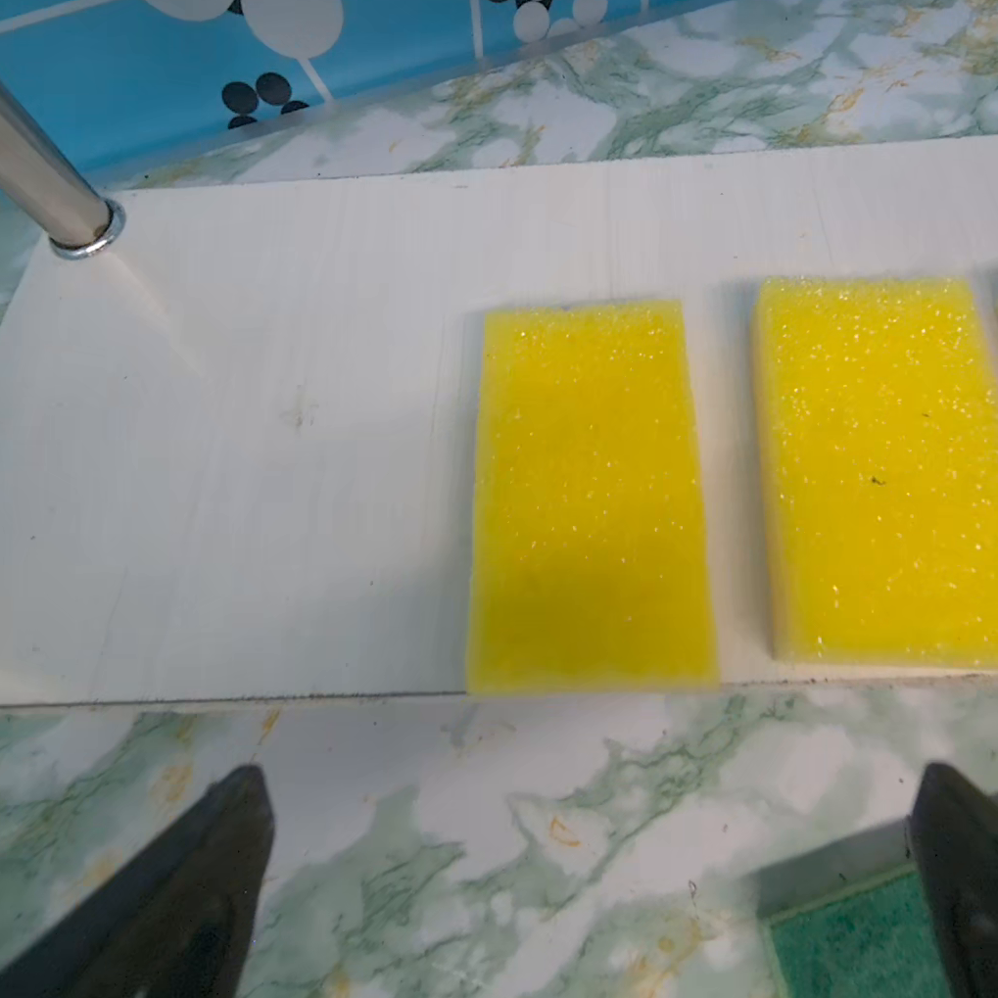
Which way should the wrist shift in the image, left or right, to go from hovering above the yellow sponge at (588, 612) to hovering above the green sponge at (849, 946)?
Right

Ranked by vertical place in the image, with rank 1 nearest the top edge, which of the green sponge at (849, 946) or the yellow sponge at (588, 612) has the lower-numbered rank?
The yellow sponge

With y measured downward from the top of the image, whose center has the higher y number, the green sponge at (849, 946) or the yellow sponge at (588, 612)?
The green sponge

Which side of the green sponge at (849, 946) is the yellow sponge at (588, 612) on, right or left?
Left

